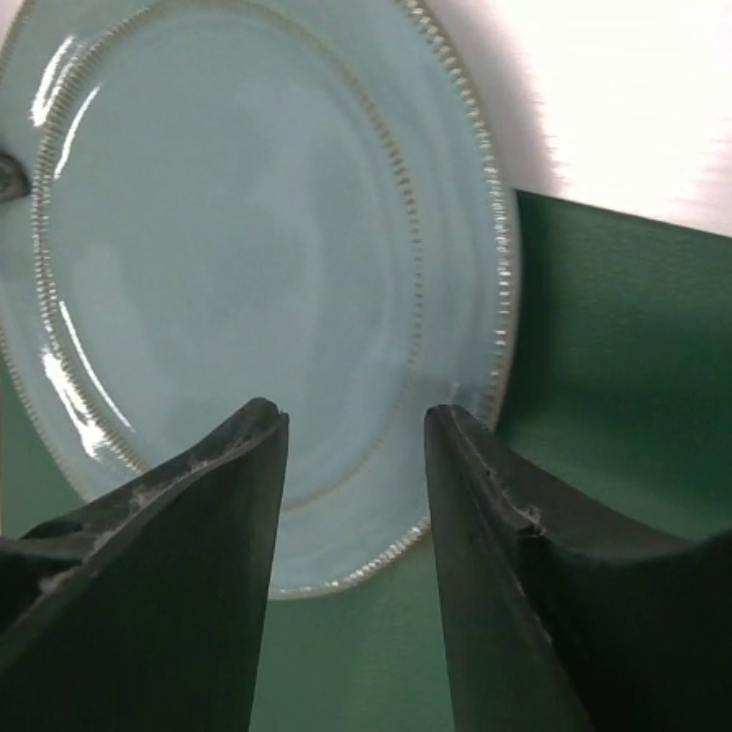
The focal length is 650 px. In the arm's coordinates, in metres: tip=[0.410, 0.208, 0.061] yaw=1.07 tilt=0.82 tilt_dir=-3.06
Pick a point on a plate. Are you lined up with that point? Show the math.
Plate: at (267, 208)
Going straight down, the gripper lands at: (431, 371)
Error right in the image ≈ -0.060 m
Error up in the image ≈ 0.045 m
Image right, in the arm's axes = (cos(yaw), sin(yaw)) = (cos(1.07), sin(1.07)) = (0.480, 0.877)
Image up, in the arm's axes = (-sin(yaw), cos(yaw)) = (-0.877, 0.480)
Move = error right · image right + error up · image up = -0.060 · (0.480, 0.877) + 0.045 · (-0.877, 0.480) = (-0.068, -0.031) m
Goal = tip + move = (0.410, 0.208) + (-0.068, -0.031) = (0.342, 0.177) m
Length of the move = √((-0.068)² + (-0.031)²) = 0.075 m
Lined up (within 0.02 m)? 0.075 ≥ 0.02, so no
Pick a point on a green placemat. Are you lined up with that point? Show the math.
Green placemat: at (701, 380)
Going straight down, the gripper lands at: (431, 371)
Error right in the image ≈ 0.069 m
Error up in the image ≈ 0.007 m
Image right, in the arm's axes = (cos(yaw), sin(yaw)) = (cos(1.07), sin(1.07)) = (0.480, 0.877)
Image up, in the arm's axes = (-sin(yaw), cos(yaw)) = (-0.877, 0.480)
Move = error right · image right + error up · image up = 0.069 · (0.480, 0.877) + 0.007 · (-0.877, 0.480) = (0.027, 0.064) m
Goal = tip + move = (0.410, 0.208) + (0.027, 0.064) = (0.437, 0.272) m
Length of the move = √(0.027² + 0.064²) = 0.069 m
Lined up (within 0.02 m)? 0.069 ≥ 0.02, so no
